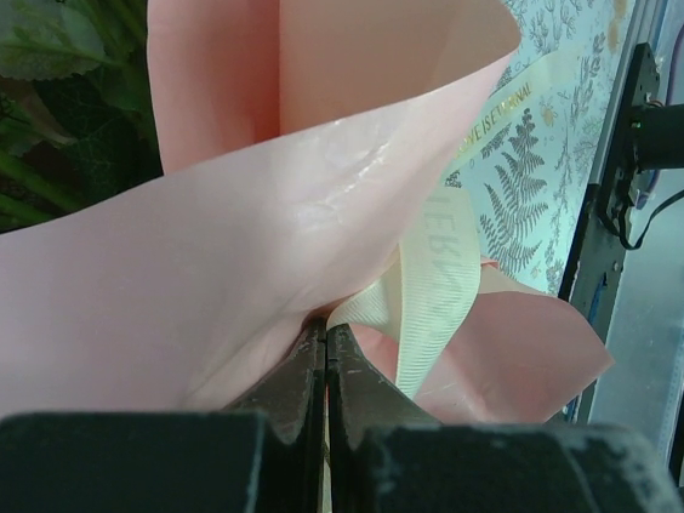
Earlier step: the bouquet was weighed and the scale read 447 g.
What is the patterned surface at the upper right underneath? The ribbon and pink wrapping
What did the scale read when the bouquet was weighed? 447 g
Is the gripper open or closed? Closed, or nearly so
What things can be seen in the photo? Pink wrapping, cream ribbon, green leaves and stems, fern-print surface, black gripper, black equipment with a cable
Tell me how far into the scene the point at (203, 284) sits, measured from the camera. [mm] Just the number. 104
